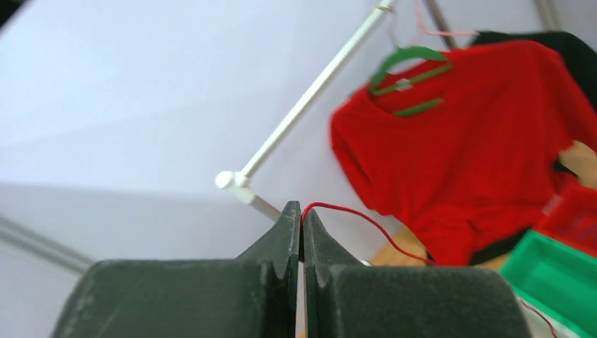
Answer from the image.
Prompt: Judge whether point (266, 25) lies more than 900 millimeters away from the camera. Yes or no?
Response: No

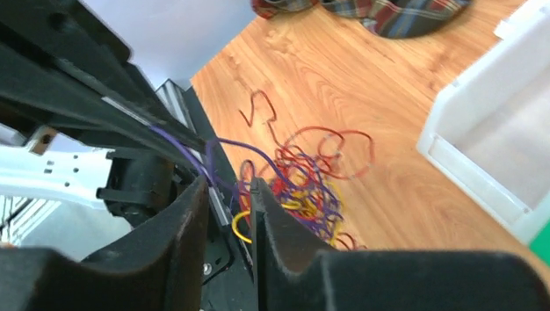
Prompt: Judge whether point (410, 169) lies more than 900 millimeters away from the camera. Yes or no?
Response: No

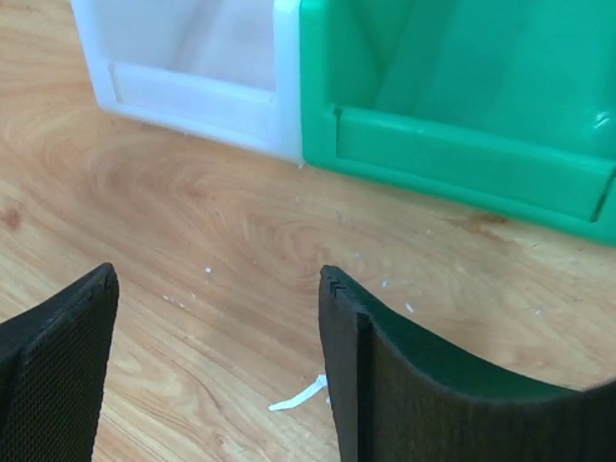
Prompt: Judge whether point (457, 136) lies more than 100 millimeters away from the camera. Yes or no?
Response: Yes

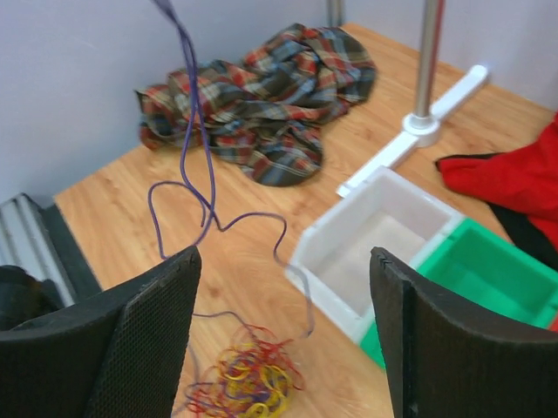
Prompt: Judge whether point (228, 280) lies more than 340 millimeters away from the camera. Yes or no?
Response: Yes

